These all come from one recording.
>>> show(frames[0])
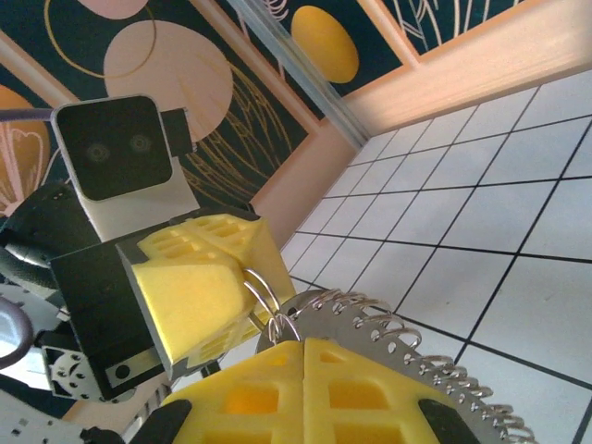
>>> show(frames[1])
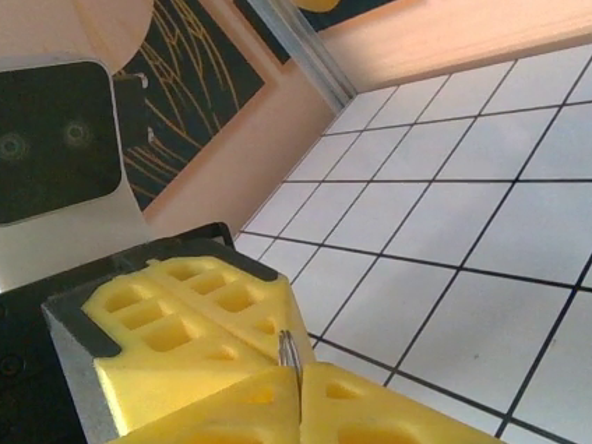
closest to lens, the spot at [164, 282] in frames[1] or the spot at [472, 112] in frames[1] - The spot at [164, 282] in frames[1].
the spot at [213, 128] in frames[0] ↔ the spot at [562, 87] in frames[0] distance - 24.2in.
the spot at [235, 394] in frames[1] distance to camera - 3.2in.
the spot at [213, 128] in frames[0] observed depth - 30.9in.
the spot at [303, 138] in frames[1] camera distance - 35.6in.
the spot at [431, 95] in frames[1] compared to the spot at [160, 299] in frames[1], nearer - The spot at [160, 299] in frames[1].
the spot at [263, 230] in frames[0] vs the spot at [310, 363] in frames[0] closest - The spot at [310, 363] in frames[0].
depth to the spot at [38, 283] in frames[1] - 5.9in.
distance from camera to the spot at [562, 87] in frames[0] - 18.8in.
